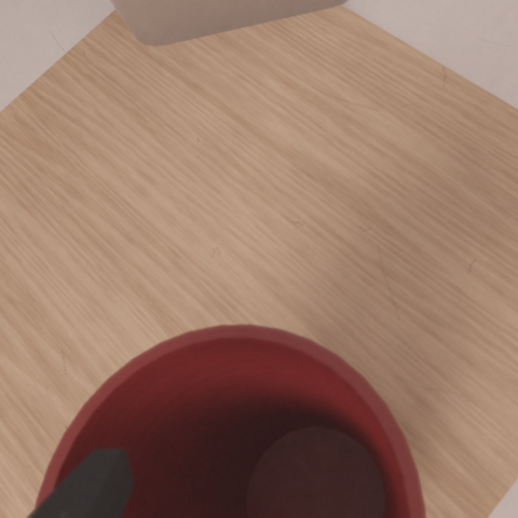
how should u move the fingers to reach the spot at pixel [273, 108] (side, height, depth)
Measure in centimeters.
left 3.4 / up 3.1 / forward 20.0
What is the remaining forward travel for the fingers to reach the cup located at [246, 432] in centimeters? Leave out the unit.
6.9
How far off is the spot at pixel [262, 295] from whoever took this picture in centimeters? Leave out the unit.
23.9
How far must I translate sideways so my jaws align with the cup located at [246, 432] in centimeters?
left 3.3
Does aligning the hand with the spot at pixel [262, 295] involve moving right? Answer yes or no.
no
